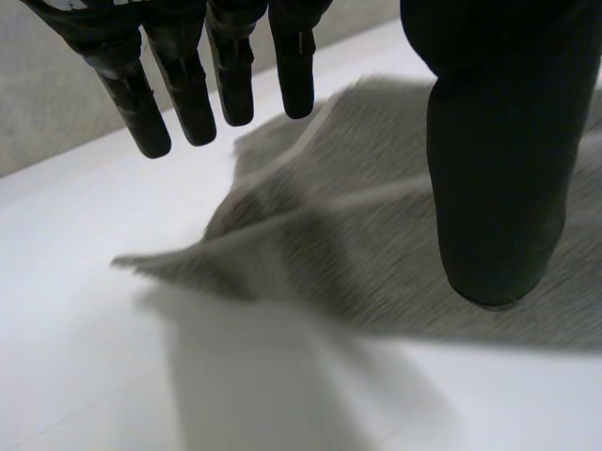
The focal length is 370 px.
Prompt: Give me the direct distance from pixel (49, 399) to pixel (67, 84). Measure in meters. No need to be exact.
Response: 0.53 meters.

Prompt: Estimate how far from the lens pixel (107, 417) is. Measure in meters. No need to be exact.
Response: 0.19 meters.

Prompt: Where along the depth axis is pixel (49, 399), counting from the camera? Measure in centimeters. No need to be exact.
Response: 21 centimeters.

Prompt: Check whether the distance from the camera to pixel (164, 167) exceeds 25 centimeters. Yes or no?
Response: Yes.

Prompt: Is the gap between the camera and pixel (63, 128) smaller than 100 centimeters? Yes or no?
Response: Yes.

